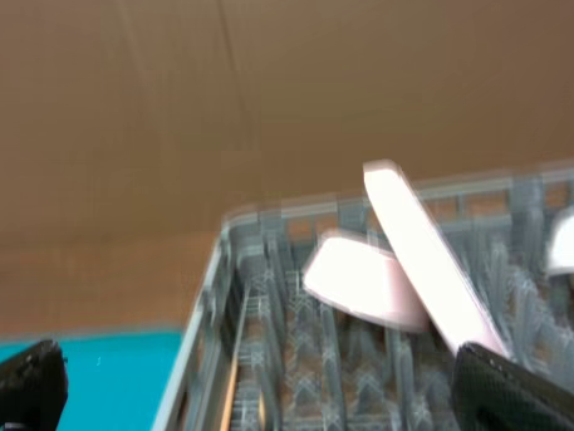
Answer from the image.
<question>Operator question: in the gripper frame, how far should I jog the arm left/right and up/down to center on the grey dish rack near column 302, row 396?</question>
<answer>right by 3.7 cm, down by 21.5 cm</answer>
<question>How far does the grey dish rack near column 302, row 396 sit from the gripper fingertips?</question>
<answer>about 28.3 cm</answer>
